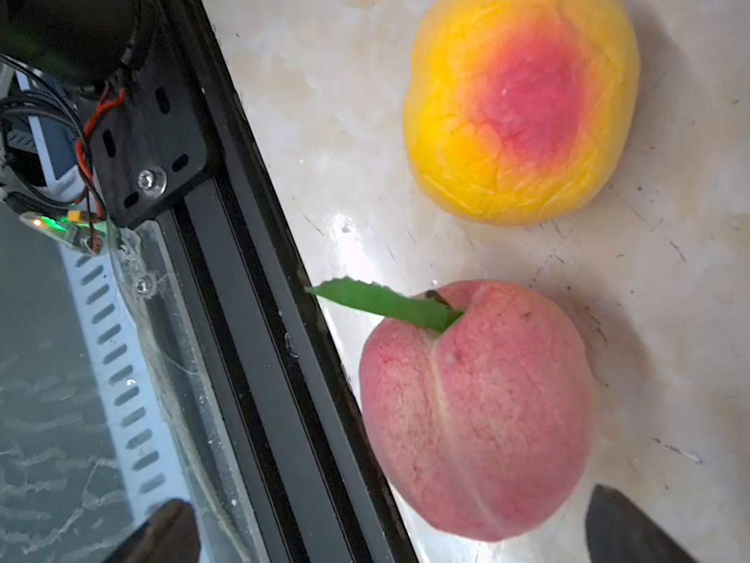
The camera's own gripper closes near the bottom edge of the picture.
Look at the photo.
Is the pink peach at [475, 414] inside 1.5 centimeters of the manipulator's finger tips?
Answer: nope
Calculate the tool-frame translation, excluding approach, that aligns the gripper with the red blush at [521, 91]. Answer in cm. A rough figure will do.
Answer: 3 centimeters to the right, 7 centimeters up
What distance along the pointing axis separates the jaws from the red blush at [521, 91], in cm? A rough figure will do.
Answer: 7 centimeters
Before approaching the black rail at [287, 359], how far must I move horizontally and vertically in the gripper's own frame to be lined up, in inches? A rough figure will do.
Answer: 2 inches to the left, 2 inches down
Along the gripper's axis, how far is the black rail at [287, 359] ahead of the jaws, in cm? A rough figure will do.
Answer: 12 centimeters
